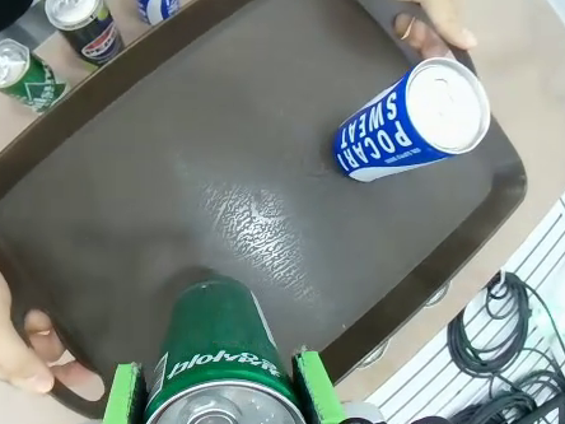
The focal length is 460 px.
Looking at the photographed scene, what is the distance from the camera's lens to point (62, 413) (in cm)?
47.6

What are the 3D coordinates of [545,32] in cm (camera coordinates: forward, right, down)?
(60.9, 41.9, -28.6)

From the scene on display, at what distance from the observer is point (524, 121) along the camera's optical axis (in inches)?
23.29

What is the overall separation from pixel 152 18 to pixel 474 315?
65.7 centimetres

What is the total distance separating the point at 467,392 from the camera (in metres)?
0.726

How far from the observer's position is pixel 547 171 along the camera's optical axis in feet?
1.956

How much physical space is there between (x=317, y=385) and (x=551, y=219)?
0.806 m

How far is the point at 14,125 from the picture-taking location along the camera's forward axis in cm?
47.9

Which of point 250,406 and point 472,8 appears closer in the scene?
point 250,406

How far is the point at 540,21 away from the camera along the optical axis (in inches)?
23.95

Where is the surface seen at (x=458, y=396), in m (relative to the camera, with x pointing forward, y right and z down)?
(0.723, 0.316, 0.314)

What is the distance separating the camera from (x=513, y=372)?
740mm

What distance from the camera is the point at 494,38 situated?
58.8cm

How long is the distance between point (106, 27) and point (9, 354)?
0.318 meters

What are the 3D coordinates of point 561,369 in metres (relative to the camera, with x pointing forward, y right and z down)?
(0.750, 0.555, 0.292)

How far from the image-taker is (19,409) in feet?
1.529

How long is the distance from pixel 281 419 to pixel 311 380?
0.015 meters

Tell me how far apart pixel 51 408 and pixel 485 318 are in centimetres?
68.0

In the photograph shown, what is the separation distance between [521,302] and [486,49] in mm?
434
